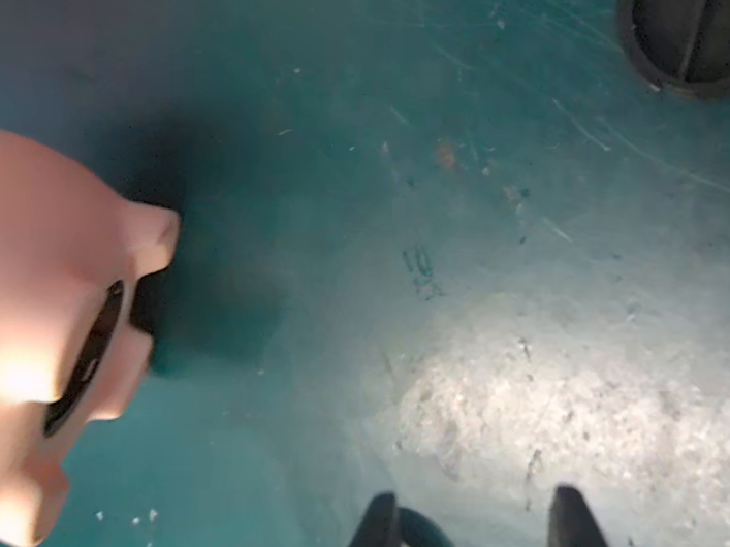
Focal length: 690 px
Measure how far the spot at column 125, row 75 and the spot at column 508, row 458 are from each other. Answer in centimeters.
The distance is about 17.3 centimeters.
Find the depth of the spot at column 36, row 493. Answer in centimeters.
Close to 22.5 centimeters.
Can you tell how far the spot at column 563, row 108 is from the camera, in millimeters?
The camera is 159 millimeters from the spot at column 563, row 108.
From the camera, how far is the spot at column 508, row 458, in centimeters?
19.3 centimeters, roughly.
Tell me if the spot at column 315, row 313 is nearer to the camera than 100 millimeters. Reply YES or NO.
NO.
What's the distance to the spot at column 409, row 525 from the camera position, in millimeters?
I'd say 220 millimeters.
